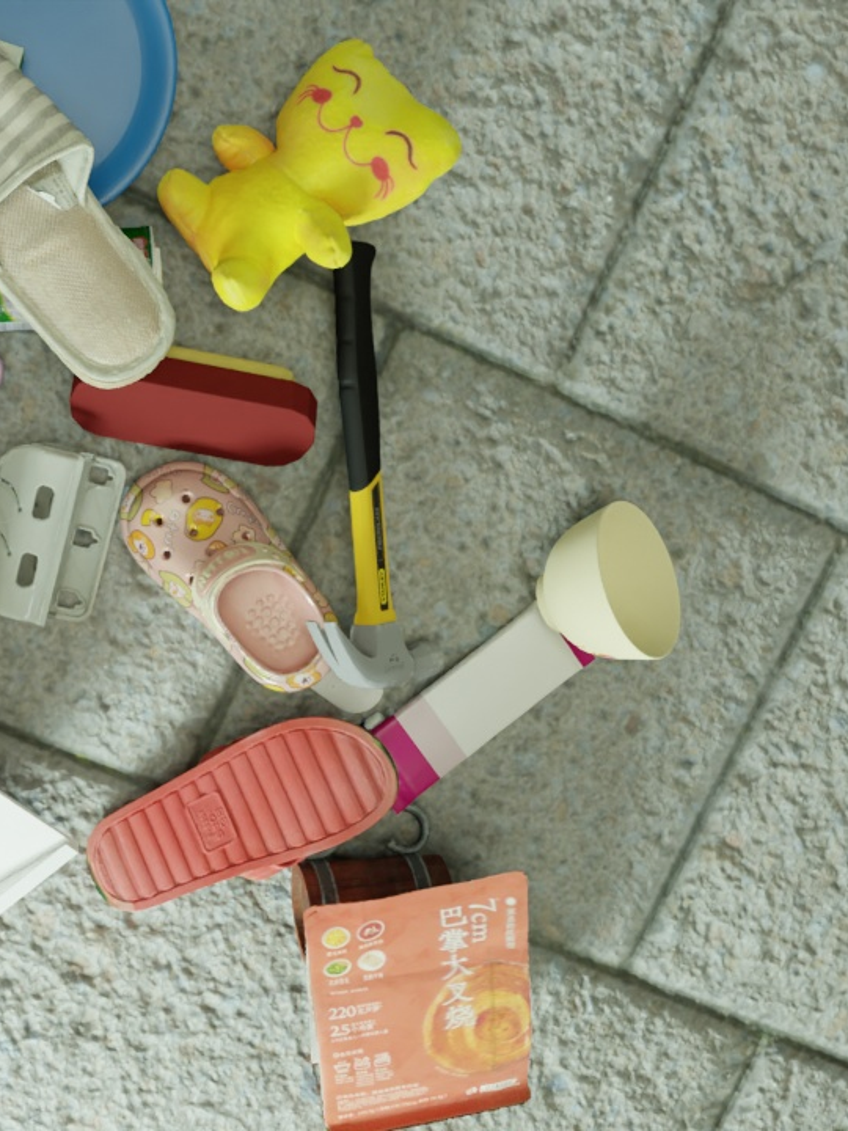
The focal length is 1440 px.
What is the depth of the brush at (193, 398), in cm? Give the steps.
Opposite edges: (75, 381), (315, 425)
Physical size across the view: about 17.2 cm
Size in pixels = sqrt((315 - 75)^2 + (425 - 381)^2) = 244 px
Depth = focal length * physical size / size in pixels = 1440 * 17.2 / 244 = 101.5 cm
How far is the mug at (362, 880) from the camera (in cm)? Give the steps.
Opposite edges: (295, 933), (445, 860)
Physical size across the view: about 12.7 cm
Size in pixels = sqrt((445 - 295)^2 + (933 - 860)^2) = 167 px
Depth = focal length * physical size / size in pixels = 1440 * 12.7 / 167 = 109.5 cm
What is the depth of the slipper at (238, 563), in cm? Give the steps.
Opposite edges: (136, 478), (328, 670)
Physical size across the view: about 19.3 cm
Size in pixels = sqrt((328 - 136)^2 + (670 - 478)^2) = 272 px
Depth = focal length * physical size / size in pixels = 1440 * 19.3 / 272 = 102.2 cm
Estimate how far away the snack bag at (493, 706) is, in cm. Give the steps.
Opposite edges: (392, 808), (589, 655)
Physical size across the view: about 19.0 cm
Size in pixels = sqrt((589 - 392)^2 + (808 - 655)^2) = 249 px
Depth = focal length * physical size / size in pixels = 1440 * 19.0 / 249 = 109.9 cm
